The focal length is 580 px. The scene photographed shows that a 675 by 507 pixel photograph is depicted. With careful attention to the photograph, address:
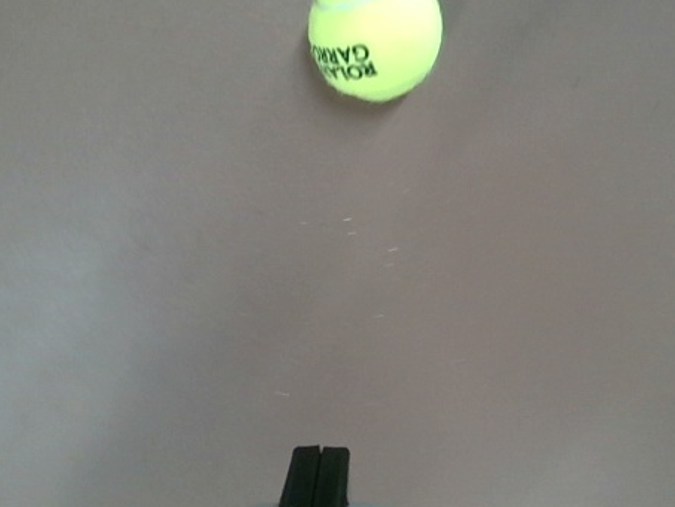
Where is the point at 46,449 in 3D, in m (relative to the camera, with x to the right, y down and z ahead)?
(-0.193, 0.131, 0.386)

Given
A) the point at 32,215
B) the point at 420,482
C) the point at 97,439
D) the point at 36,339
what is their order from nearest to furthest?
1. the point at 32,215
2. the point at 36,339
3. the point at 97,439
4. the point at 420,482

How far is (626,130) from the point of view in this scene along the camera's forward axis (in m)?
0.36

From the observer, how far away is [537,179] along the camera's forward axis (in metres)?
0.36

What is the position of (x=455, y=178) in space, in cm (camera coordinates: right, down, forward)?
(7.4, -4.7, 35.9)

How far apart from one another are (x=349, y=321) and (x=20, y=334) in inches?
8.04

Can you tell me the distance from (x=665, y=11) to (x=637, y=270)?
0.17 metres

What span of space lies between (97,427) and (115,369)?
46 mm

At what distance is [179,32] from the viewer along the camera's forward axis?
0.32m

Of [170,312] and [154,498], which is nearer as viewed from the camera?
[170,312]

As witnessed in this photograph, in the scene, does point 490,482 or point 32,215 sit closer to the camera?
point 32,215

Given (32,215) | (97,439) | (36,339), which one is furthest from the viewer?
(97,439)

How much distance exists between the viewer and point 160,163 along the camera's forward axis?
1.101ft

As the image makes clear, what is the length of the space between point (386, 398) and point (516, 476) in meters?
0.13

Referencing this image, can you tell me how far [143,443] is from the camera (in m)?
0.39

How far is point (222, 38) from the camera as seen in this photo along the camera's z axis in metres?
0.32

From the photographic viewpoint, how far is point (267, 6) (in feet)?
1.03

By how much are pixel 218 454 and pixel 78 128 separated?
231 millimetres

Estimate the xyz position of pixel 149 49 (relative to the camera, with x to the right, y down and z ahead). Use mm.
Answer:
(-101, -110, 316)

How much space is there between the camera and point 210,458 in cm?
40.3

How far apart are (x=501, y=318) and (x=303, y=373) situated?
0.14 meters

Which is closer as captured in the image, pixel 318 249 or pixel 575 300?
pixel 318 249

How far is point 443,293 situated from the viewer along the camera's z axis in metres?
0.38
